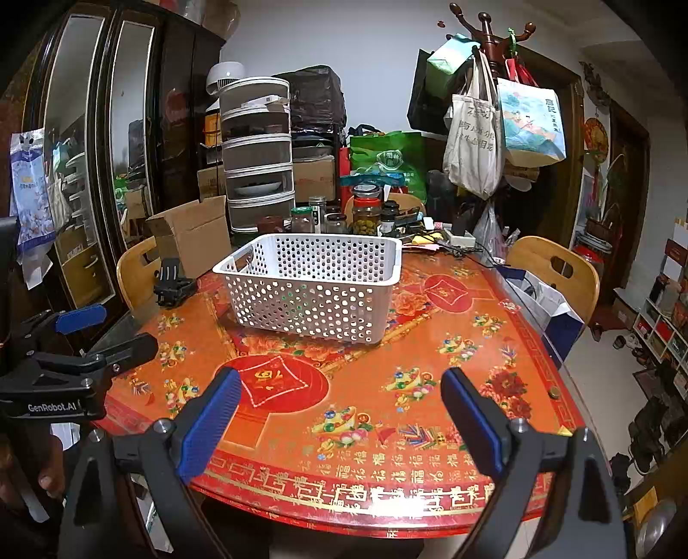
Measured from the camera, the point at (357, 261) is 554 millimetres away.
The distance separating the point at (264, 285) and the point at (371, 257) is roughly 246 millimetres.
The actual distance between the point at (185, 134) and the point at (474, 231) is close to 1514 millimetres.
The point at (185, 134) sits 1039 millimetres from the camera.
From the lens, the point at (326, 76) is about 942 millimetres away.
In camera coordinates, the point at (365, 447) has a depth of 271 millimetres.
